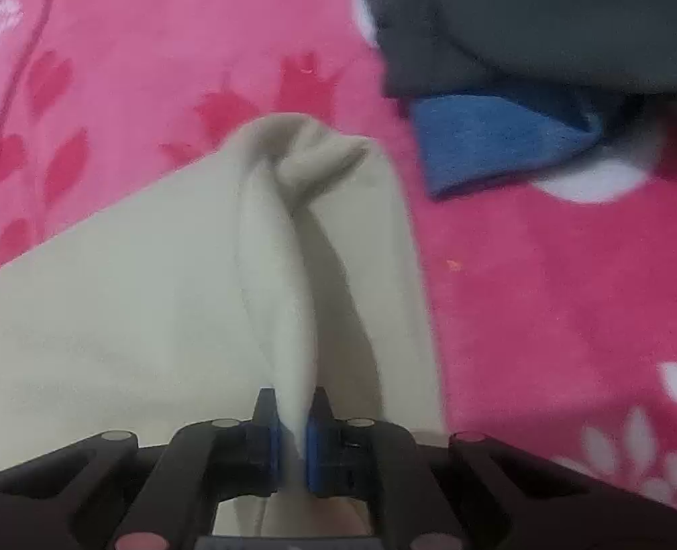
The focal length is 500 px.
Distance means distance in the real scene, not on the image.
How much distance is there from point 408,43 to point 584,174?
9.9 cm

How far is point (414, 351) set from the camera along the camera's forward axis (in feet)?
0.577

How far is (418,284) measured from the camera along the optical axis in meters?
0.189

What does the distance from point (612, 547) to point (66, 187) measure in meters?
0.326

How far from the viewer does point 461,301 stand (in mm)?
197

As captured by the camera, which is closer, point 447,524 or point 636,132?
point 447,524

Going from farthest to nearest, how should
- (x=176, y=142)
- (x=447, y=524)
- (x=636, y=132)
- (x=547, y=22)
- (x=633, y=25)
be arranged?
(x=176, y=142)
(x=636, y=132)
(x=547, y=22)
(x=633, y=25)
(x=447, y=524)

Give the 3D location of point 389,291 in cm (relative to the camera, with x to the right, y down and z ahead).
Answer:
(1.8, 0.6, 17.9)

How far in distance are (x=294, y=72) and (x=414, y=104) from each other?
0.267ft

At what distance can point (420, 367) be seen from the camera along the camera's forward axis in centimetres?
17.6

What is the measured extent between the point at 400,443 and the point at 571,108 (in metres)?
0.159

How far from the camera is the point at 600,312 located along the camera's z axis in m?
0.181

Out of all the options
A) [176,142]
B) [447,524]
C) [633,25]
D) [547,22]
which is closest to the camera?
[447,524]

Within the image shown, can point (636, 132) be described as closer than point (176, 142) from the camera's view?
Yes

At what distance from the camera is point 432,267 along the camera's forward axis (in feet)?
0.654

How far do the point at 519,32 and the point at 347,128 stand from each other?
0.096 metres

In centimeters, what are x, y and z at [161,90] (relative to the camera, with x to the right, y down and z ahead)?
(-10.8, -11.7, 28.4)

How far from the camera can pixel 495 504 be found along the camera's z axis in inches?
2.68

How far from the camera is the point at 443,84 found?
7.98 inches

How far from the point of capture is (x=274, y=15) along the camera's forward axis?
276mm

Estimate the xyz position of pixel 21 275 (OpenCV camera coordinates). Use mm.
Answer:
(-152, -1, 206)

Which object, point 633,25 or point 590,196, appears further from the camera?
point 590,196

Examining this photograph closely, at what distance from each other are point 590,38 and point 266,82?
0.171m
